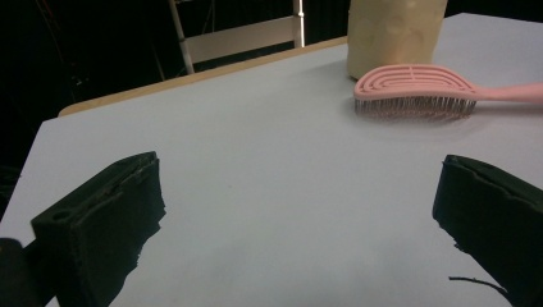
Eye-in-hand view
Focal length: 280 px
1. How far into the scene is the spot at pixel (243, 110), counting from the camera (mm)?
That's 330 mm.
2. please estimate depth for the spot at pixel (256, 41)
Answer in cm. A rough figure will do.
The depth is 177 cm.
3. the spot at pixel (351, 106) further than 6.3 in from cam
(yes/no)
Yes
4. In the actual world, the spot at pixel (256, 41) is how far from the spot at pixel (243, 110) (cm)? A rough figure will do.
Estimated: 159 cm.
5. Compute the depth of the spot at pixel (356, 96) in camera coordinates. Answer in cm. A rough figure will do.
It's about 29 cm away.
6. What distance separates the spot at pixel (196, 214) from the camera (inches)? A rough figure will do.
Approximately 8 in.
